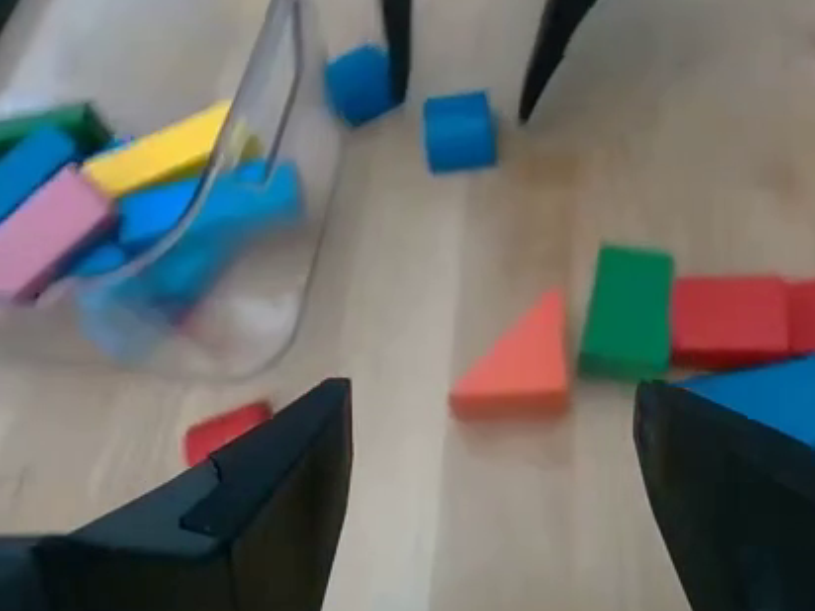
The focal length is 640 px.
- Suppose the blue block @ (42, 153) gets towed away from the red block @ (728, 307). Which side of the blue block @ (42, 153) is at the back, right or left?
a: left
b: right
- b: right
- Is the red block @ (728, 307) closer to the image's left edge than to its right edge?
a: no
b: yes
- a: no
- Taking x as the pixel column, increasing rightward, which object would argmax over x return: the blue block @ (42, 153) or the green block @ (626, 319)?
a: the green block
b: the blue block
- a: the green block
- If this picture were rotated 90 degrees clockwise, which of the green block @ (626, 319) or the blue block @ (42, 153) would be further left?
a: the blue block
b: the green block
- b: the green block
